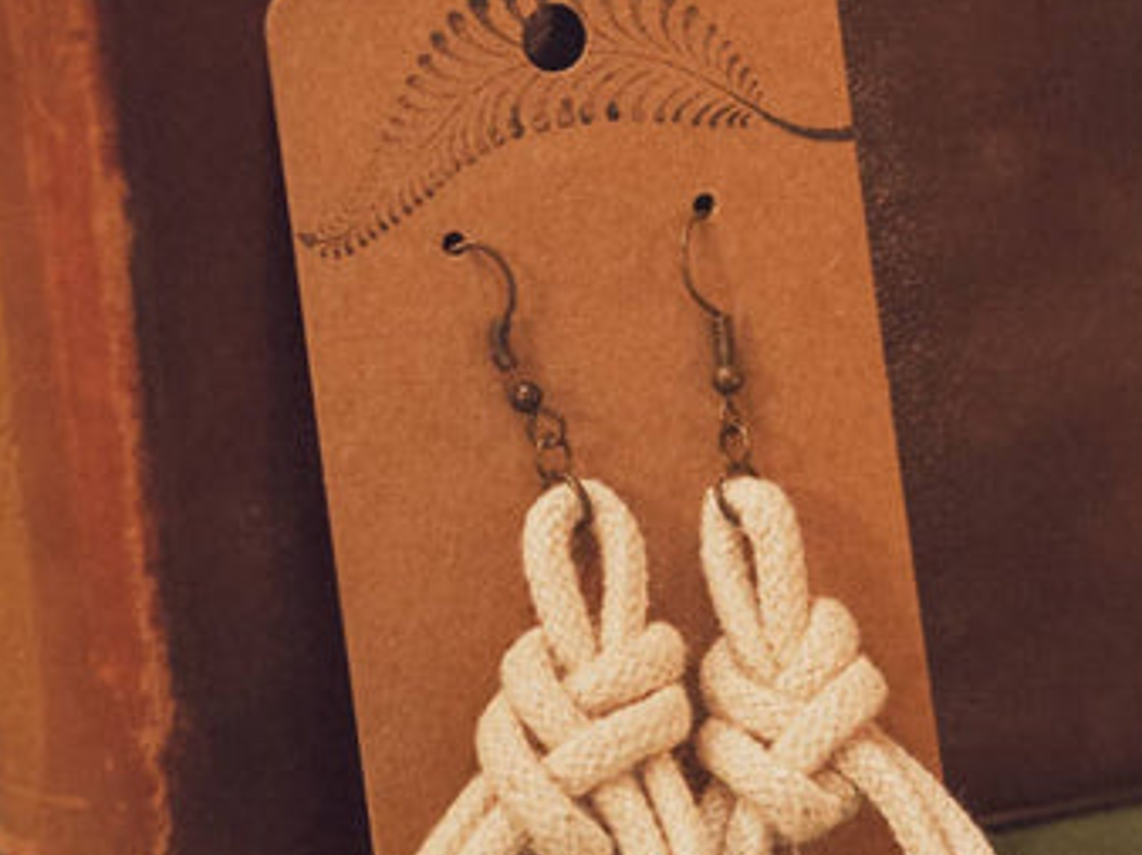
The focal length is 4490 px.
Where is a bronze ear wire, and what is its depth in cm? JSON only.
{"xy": [721, 363], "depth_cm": 41.0}
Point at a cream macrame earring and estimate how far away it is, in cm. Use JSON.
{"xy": [572, 816], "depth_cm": 38.5}
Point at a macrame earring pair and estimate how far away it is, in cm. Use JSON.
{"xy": [674, 846], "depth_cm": 38.6}
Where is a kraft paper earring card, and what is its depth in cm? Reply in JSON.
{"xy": [603, 332], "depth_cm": 40.7}
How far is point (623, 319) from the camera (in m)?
0.41
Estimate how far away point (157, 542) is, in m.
0.41
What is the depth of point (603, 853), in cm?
38.7
